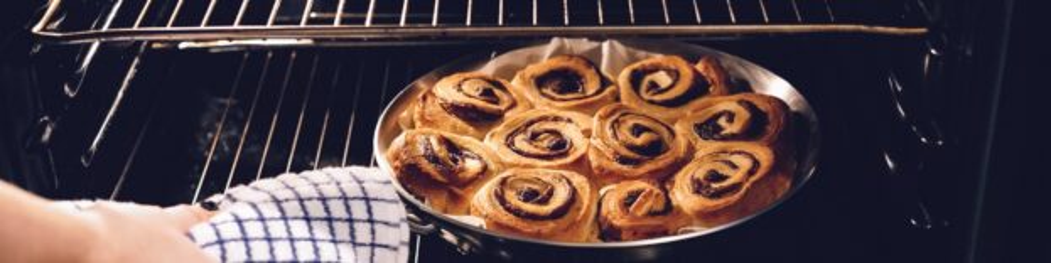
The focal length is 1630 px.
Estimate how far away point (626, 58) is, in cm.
114.7
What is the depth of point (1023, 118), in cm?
87.8
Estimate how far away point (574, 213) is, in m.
0.981
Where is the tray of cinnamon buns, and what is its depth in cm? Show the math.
Position in the image: (598, 140)
Opposite edges: (378, 144), (817, 137)
Size in the image = √((817 - 378)² + (144 - 137)²) = 439 px
True size ≈ 28.0 cm
Distance = focal length · true size / size in the image = 1630 · 28.0 / 439 = 104.0 cm
